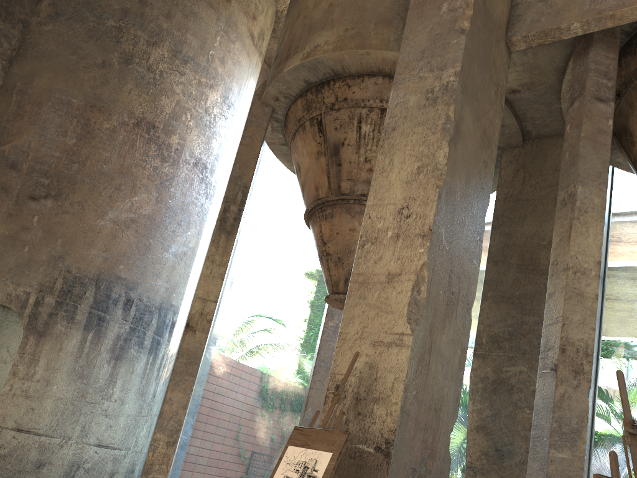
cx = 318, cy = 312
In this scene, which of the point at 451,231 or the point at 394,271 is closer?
the point at 394,271

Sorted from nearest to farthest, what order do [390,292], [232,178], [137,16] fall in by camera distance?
[390,292], [232,178], [137,16]

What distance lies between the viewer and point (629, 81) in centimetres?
596

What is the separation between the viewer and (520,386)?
6.83 metres

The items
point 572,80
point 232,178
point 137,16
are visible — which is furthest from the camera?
point 137,16

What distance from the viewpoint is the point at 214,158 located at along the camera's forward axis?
36.8ft

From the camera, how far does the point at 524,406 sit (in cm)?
679

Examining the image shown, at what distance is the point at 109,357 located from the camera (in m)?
9.18

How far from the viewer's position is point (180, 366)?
719cm

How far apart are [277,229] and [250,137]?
687 inches

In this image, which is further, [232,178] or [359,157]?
[232,178]

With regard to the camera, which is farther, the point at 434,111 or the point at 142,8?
the point at 142,8

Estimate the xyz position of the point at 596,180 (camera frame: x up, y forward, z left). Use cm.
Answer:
(125, 513, -261)

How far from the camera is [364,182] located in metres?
7.44

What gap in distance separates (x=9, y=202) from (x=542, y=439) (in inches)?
335

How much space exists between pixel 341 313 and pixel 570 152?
527 centimetres

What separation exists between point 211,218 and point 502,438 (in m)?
7.47

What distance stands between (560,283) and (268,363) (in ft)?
61.9

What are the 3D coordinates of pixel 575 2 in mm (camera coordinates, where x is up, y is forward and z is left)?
(2915, 5140, -2413)

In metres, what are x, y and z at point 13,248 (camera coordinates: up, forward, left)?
(1.01, 8.60, 4.79)

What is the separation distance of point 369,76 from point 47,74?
586 cm

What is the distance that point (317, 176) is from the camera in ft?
25.7

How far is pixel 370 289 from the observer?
13.7 feet
